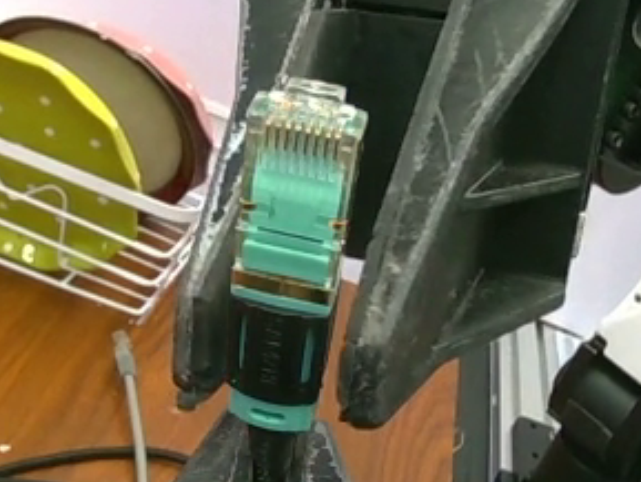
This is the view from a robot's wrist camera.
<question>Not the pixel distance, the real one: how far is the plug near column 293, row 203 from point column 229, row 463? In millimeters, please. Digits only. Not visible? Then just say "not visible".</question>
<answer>36</answer>
